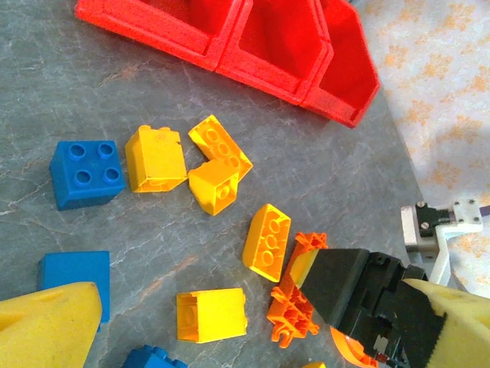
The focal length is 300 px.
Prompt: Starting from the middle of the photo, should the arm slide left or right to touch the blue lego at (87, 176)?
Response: left

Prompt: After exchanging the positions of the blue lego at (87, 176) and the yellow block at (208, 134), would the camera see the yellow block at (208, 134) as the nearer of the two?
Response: yes

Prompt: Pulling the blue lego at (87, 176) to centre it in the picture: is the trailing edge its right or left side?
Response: left

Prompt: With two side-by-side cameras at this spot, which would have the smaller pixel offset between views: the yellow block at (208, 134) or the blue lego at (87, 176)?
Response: the yellow block

